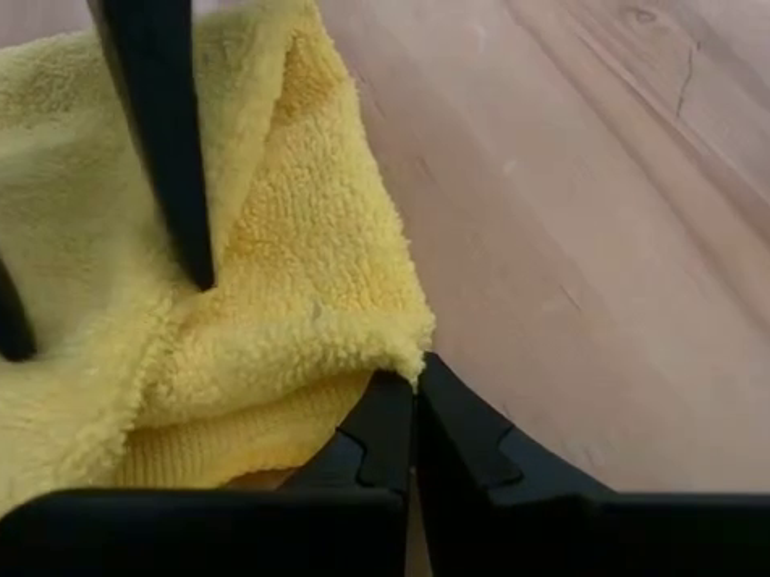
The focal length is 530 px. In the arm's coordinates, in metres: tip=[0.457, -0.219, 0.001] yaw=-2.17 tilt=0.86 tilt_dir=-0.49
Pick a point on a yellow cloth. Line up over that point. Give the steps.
Yellow cloth: pixel (186, 388)
Where the gripper would land: (412, 388)
Error right in the image ≈ -0.042 m
Error up in the image ≈ -0.004 m
Image right, in the arm's axes = (cos(yaw), sin(yaw)) = (cos(-2.17), sin(-2.17)) = (-0.564, -0.826)
Image up, in the arm's axes = (-sin(yaw), cos(yaw)) = (0.826, -0.564)
Move = error right × image right + error up × image up = -0.042 × (-0.564, -0.826) + (-0.004) × (0.826, -0.564) = (0.020, 0.037) m
Goal = tip + move = (0.457, -0.219) + (0.020, 0.037) = (0.477, -0.182) m
Distance to move = √(0.020² + 0.037²) = 0.042 m
Lined up to begin with (within 0.02 m)? 0.042 ≥ 0.02, so no
